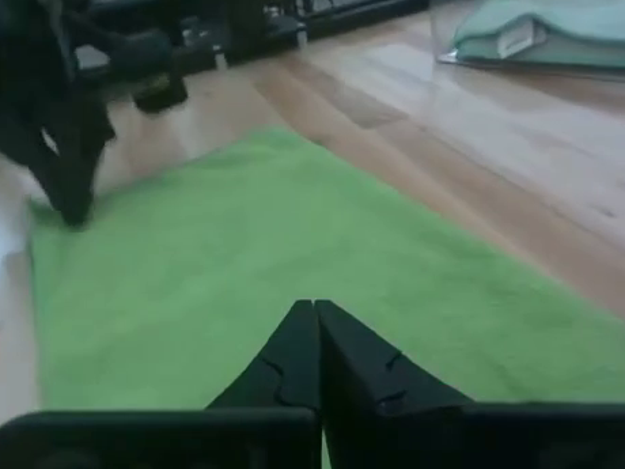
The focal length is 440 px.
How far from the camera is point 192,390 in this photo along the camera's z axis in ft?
0.563

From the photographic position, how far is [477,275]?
20.5cm

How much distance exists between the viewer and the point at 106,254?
0.260m

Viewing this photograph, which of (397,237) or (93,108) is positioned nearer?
(397,237)

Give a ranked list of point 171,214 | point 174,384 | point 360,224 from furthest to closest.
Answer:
point 171,214
point 360,224
point 174,384

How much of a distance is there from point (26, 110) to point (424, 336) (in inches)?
10.42

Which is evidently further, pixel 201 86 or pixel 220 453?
pixel 201 86

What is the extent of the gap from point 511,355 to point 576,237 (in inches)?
3.21

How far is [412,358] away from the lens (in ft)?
0.566

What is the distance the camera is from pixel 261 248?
0.243 meters

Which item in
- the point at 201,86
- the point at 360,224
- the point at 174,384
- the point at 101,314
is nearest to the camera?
the point at 174,384

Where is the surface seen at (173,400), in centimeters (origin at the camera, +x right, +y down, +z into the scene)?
(-5.6, 6.6, 16.9)

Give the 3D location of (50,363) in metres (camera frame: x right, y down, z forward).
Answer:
(-0.122, 0.060, 0.192)

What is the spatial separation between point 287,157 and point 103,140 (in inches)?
5.14

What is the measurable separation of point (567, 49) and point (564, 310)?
0.879 feet

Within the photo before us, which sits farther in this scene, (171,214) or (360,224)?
(171,214)

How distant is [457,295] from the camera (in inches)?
7.72

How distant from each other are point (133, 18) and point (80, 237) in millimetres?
466

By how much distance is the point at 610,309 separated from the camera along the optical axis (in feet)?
0.591

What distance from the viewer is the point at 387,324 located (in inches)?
7.39

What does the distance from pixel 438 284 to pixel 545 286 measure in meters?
0.042

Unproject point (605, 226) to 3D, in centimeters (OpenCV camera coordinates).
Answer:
(13.7, -0.4, 22.0)

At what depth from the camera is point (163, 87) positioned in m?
0.292
